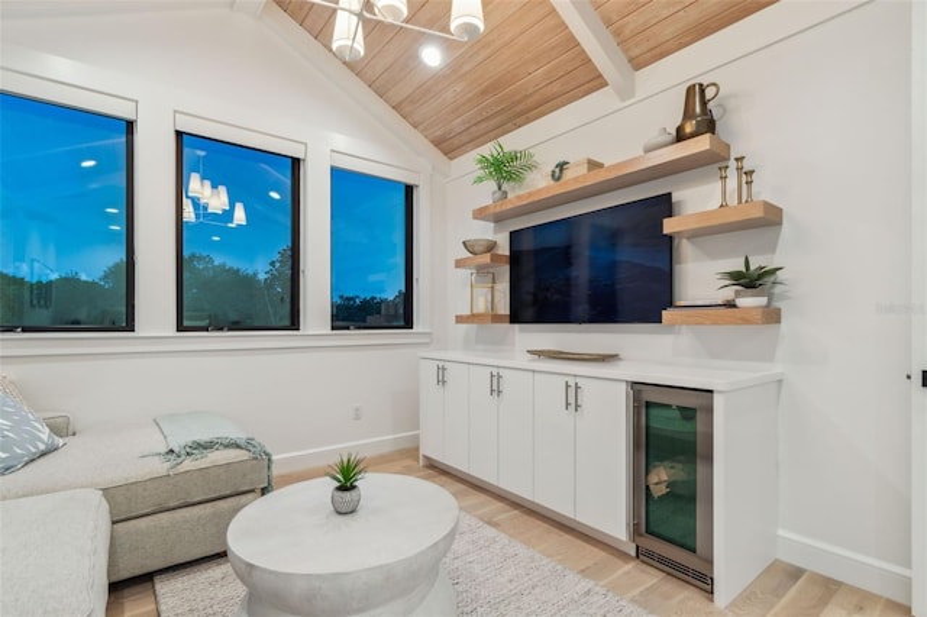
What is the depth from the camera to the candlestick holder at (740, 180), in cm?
214.6
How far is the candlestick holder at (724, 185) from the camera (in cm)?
221.3
